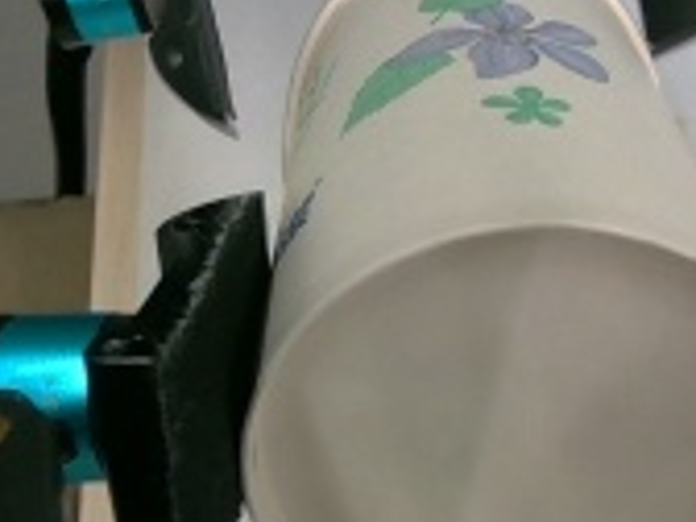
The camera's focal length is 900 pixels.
I want to know how far the spot at pixel (134, 93) is from the camera. (in cm) No need to be exact. Reply in plain English.

In this image, the depth of the spot at pixel (134, 93) is roughly 30cm.

Camera-to-spot at pixel (130, 341) range in cm? No need to be exact. Reply in plain English.

The spot at pixel (130, 341) sits 8cm from the camera.

Tell me how far into the scene the spot at pixel (627, 217) sits, measured from the camera. (in cm) No need to be exact. Reply in plain English.

Measured from the camera, the spot at pixel (627, 217) is 8cm away.

What's the depth of the spot at pixel (495, 486) in this frame in cm? No need to be exact. Reply in plain English.

Along the camera's viewing axis, the spot at pixel (495, 486) is 9cm out.

am i right that the spot at pixel (113, 47) is further from camera than the spot at pixel (461, 470)

Yes.

Distance of the spot at pixel (217, 478) from the lens in cm? No need to be exact. Reply in plain English.

The depth of the spot at pixel (217, 478) is 9cm.

